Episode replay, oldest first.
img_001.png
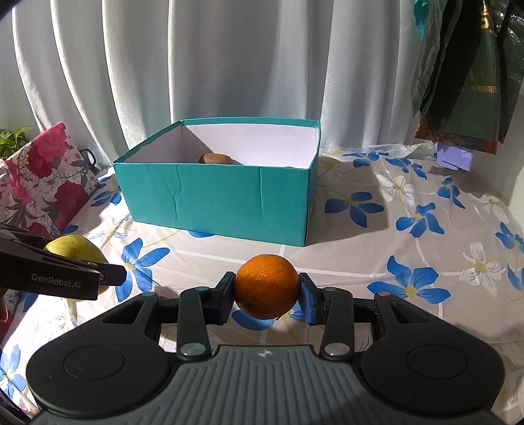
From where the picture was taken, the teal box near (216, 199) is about 295mm away.
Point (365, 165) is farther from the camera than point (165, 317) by 403mm.
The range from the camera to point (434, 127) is 348mm.
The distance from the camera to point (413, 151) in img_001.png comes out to 524mm.
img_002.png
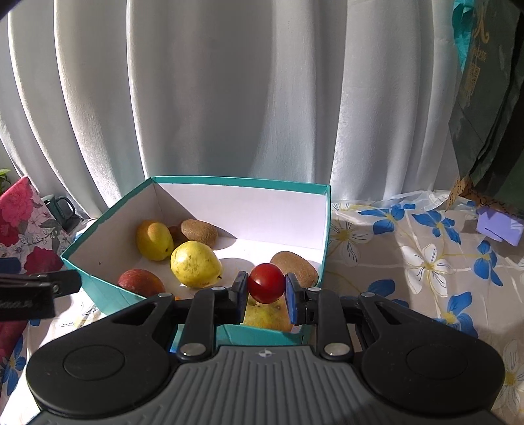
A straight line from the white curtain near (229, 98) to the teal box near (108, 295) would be 328mm long.
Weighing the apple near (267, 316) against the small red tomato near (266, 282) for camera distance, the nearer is the small red tomato.
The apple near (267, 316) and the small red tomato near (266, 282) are 97mm apart.
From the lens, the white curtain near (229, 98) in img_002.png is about 354mm away.
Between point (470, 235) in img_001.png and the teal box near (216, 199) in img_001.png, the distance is 408mm.
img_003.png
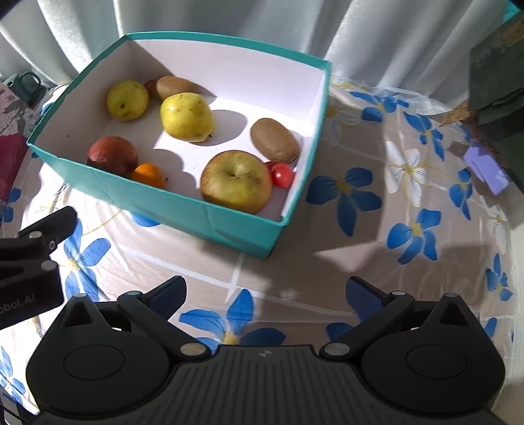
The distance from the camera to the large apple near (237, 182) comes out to 217mm.
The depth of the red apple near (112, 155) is 215mm.
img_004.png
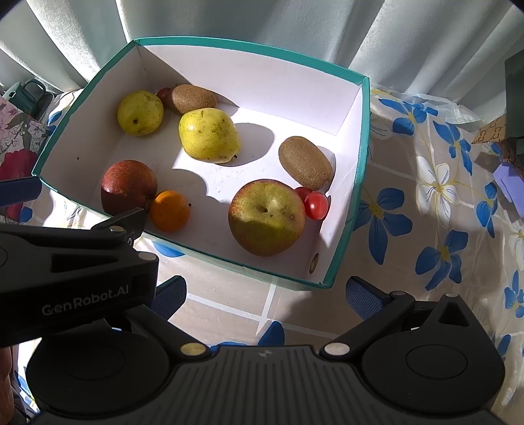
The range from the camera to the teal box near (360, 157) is 176mm.
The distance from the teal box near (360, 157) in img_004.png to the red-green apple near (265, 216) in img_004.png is 92mm.
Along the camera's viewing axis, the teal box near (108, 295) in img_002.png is 205mm out.
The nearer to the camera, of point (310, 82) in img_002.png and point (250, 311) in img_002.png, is point (250, 311) in img_002.png.
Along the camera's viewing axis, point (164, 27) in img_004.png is 235mm out.
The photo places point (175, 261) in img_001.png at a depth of 301mm.
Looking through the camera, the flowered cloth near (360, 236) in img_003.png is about 275mm away.
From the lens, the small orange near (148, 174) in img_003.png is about 234mm away.
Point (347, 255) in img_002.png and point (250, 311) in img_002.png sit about 185mm from each other.
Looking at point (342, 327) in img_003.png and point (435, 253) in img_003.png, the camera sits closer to point (342, 327) in img_003.png.
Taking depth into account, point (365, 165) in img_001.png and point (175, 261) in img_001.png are 420mm apart.
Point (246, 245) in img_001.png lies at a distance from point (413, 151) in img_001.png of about 498mm.
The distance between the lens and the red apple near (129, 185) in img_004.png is 207mm.
